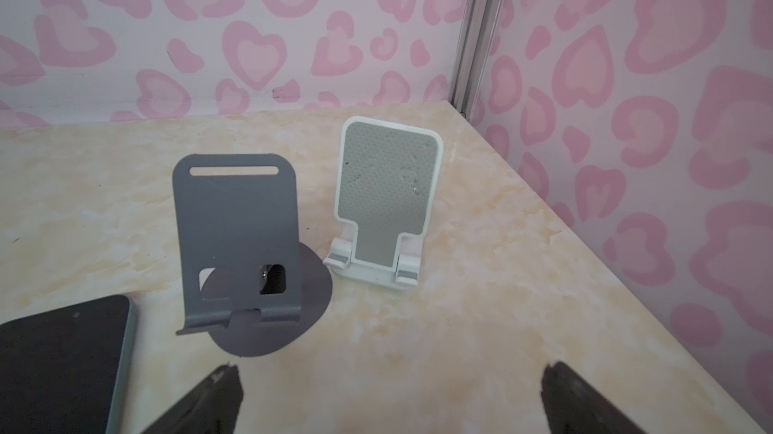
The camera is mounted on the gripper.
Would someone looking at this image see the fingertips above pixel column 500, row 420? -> Yes.
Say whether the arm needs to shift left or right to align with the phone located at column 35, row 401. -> To grasp the phone located at column 35, row 401, the jaws have to slide left.
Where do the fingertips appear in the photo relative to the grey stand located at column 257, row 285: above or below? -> The fingertips appear below the grey stand located at column 257, row 285 in the photo.
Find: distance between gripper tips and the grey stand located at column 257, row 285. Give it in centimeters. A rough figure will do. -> The gap from the gripper tips to the grey stand located at column 257, row 285 is around 10 cm.
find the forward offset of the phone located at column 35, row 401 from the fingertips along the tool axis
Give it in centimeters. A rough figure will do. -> Along the gripper's pointing direction, the phone located at column 35, row 401 lies ahead of the fingertips by 4 cm.
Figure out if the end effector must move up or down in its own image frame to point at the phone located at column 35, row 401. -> In the wrist camera image, pointing straight at the phone located at column 35, row 401 requires the gripper to move down.
